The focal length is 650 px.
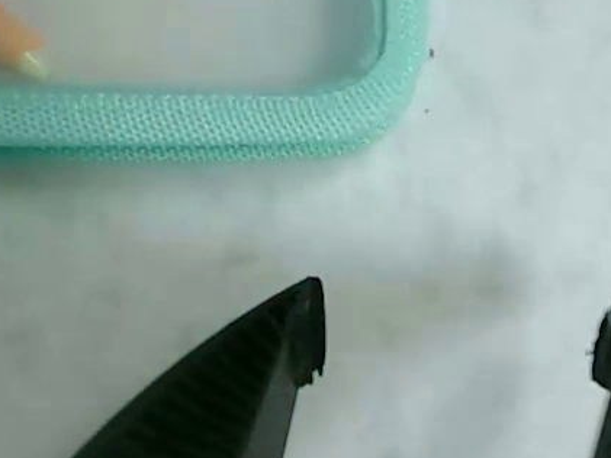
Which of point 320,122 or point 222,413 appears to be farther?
point 320,122

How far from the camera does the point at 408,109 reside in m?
0.16

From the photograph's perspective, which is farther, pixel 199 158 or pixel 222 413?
pixel 199 158

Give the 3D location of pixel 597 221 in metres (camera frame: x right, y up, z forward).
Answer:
(0.073, 0.002, 0.158)

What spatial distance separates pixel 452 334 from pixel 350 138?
0.05 meters

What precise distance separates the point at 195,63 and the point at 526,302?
9.9 cm

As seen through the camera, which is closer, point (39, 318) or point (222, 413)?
point (222, 413)

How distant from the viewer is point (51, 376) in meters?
0.16

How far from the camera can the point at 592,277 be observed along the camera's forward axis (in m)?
0.16

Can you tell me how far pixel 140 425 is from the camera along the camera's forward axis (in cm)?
9.5

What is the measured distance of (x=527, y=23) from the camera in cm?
16.2

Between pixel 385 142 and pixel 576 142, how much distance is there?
4.8 centimetres

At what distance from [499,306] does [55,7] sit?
131 millimetres

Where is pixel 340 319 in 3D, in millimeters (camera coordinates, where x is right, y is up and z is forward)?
(8, -22, 157)

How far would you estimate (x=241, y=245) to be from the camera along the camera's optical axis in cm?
16.0

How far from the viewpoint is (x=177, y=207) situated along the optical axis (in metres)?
0.16

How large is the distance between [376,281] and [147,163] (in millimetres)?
62

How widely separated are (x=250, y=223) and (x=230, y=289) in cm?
1.6

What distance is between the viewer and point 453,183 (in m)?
0.16

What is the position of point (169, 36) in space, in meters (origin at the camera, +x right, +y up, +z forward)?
(-0.033, 0.046, 0.161)

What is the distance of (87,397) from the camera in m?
0.16
